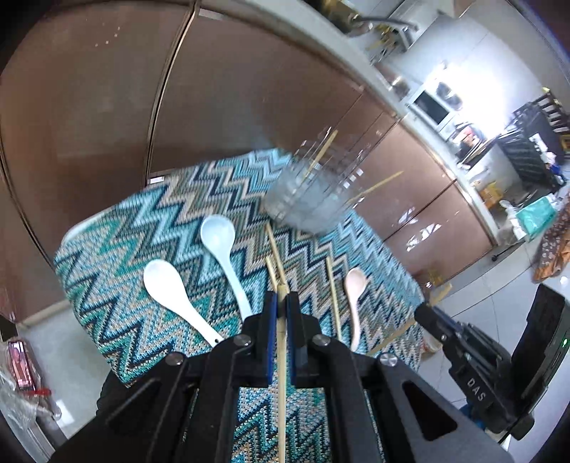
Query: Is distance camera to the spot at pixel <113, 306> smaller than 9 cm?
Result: No.
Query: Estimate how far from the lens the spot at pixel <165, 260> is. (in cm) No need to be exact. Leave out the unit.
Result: 24
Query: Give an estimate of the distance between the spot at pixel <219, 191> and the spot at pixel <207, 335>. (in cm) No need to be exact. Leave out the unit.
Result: 24
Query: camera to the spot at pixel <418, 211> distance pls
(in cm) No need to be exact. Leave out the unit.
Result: 105
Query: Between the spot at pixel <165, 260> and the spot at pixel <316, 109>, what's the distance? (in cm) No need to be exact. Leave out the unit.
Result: 50
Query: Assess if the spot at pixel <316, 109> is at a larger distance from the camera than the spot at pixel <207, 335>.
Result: Yes.
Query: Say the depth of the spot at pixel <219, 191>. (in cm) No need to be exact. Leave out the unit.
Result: 35
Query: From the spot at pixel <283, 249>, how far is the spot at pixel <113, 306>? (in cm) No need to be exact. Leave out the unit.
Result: 26
